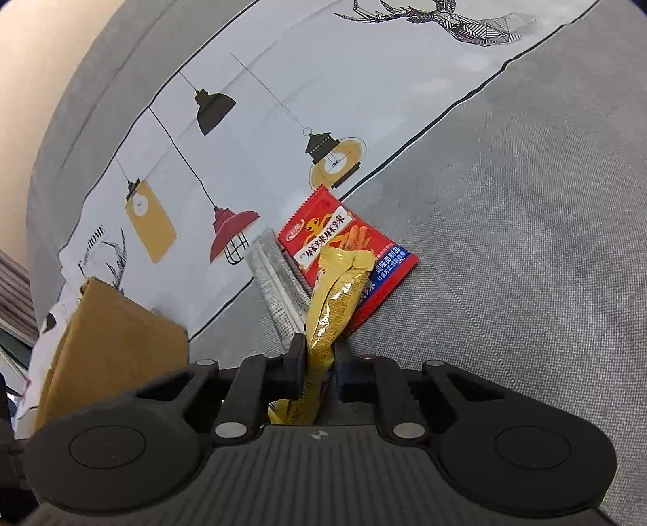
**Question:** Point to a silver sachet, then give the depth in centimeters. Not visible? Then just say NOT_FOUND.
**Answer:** [275, 279], 23.9 centimetres

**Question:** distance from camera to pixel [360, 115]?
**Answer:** 26.9 centimetres

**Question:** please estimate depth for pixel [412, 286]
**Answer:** 16.1 centimetres

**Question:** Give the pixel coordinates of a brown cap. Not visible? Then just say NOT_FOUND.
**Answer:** NOT_FOUND

